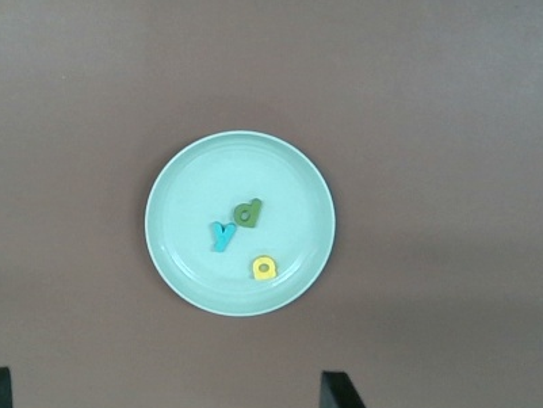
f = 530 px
How should I move — left/right, up/down — so the gripper aims at the blue plate at pixel (245, 179)? In mm, please. No need to be exact.
58 mm right, 27 mm up

how much further forward from the fingertips to the blue plate at pixel (245, 179)
In mm, please. No need to be exact.
401 mm

